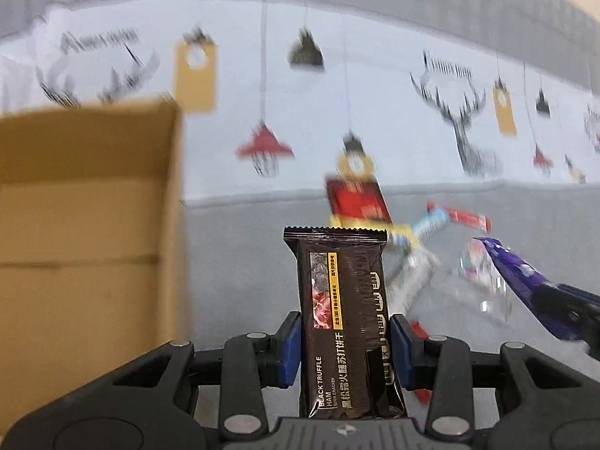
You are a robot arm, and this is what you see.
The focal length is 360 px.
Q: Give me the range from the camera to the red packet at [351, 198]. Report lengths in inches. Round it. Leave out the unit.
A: 19
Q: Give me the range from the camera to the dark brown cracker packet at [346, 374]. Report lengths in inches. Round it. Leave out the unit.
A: 5
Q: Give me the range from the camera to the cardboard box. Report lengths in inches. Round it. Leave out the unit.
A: 11
